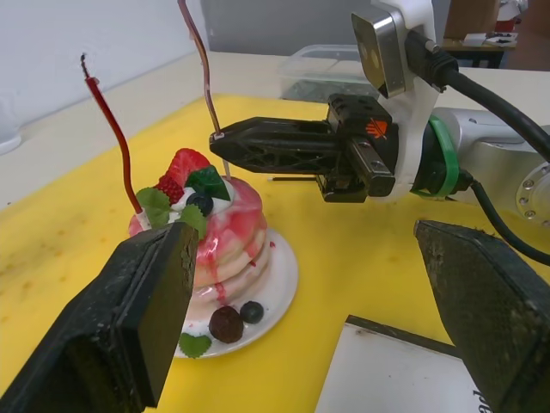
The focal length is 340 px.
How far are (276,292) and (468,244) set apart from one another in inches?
6.18

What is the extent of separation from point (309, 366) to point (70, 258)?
213 mm

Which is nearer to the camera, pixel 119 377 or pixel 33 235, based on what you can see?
pixel 119 377

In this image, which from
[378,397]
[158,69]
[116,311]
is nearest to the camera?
[116,311]

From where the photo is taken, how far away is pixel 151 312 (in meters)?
0.063

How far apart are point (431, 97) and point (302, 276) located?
13.9 centimetres

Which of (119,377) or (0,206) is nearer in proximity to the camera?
(119,377)

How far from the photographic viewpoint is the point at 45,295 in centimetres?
24.7

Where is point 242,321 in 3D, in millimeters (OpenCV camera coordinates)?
(-20, 68, 201)

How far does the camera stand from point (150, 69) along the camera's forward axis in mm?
762

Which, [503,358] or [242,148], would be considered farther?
[242,148]

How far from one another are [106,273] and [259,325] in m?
0.150

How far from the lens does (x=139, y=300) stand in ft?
0.200

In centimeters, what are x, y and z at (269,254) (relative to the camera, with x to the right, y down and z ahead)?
(-0.4, 3.2, 23.1)

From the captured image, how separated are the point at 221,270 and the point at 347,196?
0.300 feet

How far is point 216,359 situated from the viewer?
0.642 feet

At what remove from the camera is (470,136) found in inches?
7.84

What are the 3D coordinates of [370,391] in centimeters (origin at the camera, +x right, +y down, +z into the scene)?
(4.9, 9.5, 17.2)

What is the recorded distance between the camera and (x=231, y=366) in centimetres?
19.2

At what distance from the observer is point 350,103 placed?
0.654ft

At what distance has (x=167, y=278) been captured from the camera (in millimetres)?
71

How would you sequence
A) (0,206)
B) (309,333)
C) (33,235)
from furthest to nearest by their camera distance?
(0,206) > (33,235) > (309,333)
